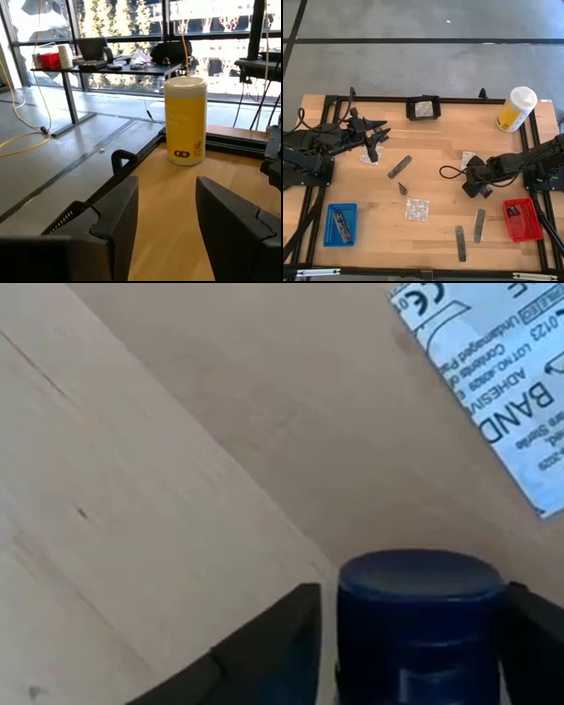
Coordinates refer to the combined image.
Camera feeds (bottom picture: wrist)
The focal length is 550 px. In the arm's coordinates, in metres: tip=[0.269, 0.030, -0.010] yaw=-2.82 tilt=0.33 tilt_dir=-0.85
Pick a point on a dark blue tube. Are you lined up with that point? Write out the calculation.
Dark blue tube: at (417, 670)
Spot straight below the gripper: (415, 609)
Error right in the image ≈ 0.001 m
Error up in the image ≈ -0.004 m
Image right, in the arm's axes = (cos(yaw), sin(yaw)) = (cos(-2.82), sin(-2.82)) = (-0.949, -0.316)
Image up, in the arm's axes = (-sin(yaw), cos(yaw)) = (0.316, -0.949)
Move = error right × image right + error up × image up = 0.001 × (-0.949, -0.316) + (-0.004) × (0.316, -0.949) = (-0.002, 0.003) m
Goal = tip + move = (0.269, 0.030) + (-0.002, 0.003) = (0.267, 0.033) m
Distance to move = √((-0.002)² + 0.003²) = 0.004 m
Lined up (within 0.02 m)? 0.004 < 0.02, so yes
